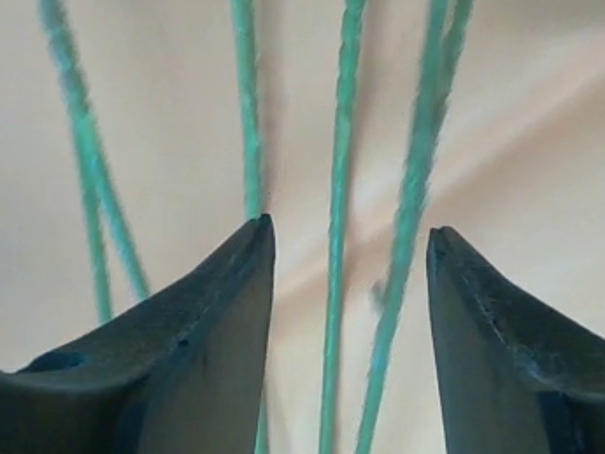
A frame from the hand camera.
What is the depth value of the point at (360, 426) (centimetres)? Answer in a sentence. -> I'd say 25.9 centimetres.
What is the depth value of the point at (99, 151) (centimetres)? Answer in a sentence. -> I'd say 26.5 centimetres.
What is the depth value of the point at (93, 374) (centimetres)? Answer in a sentence. -> I'd say 7.1 centimetres.
What is the depth value of the point at (56, 298) (centimetres)? Answer in a sentence. -> I'd say 32.0 centimetres.
What is the depth value of the point at (14, 260) (centimetres)? Answer in a sentence. -> I'd say 32.4 centimetres.
What is the depth value of the point at (535, 172) (centimetres)? Answer in a sentence. -> I'd say 18.6 centimetres.
Estimate the real-world distance between the point at (56, 298) and the point at (360, 426). (Unit: centimetres) Answer in a sentence. -> I'd say 14.9 centimetres.
How far does the point at (491, 170) lie from the point of view of this shot (centimetres)? Answer in a sentence. -> I'd estimate 19.3 centimetres.
